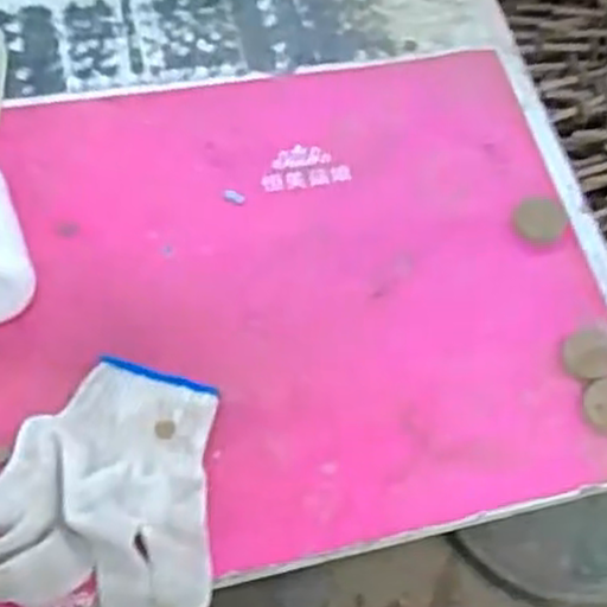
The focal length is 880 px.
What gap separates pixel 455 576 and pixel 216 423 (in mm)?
670

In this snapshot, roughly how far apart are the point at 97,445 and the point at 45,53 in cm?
31.1

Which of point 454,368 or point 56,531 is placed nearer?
point 56,531

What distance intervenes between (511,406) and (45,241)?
30.3 cm

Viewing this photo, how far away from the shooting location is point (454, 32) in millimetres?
678

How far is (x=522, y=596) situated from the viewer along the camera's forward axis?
3.478 ft

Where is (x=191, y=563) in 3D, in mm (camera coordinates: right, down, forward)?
(-56, 134, 454)

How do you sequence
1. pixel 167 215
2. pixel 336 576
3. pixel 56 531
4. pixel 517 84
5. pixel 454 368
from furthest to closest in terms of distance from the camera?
1. pixel 336 576
2. pixel 517 84
3. pixel 167 215
4. pixel 454 368
5. pixel 56 531

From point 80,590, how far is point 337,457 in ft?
0.49

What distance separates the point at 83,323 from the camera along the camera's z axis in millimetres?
549

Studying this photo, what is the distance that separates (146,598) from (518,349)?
256 mm

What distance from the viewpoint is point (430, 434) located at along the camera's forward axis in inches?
19.81

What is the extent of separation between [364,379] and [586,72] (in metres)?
0.85

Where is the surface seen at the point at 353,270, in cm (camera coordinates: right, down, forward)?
(3.3, -1.9, 56.5)

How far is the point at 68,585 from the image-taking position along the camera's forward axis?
0.46 meters

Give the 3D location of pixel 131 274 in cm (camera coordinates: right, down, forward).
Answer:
(-10.2, -1.5, 57.5)

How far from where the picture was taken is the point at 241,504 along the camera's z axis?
48.8 centimetres

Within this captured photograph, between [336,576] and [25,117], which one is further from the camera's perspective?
[336,576]

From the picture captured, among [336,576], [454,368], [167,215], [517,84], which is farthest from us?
[336,576]

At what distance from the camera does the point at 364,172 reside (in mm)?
610

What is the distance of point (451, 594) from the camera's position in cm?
106.2

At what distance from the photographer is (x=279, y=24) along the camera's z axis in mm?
689
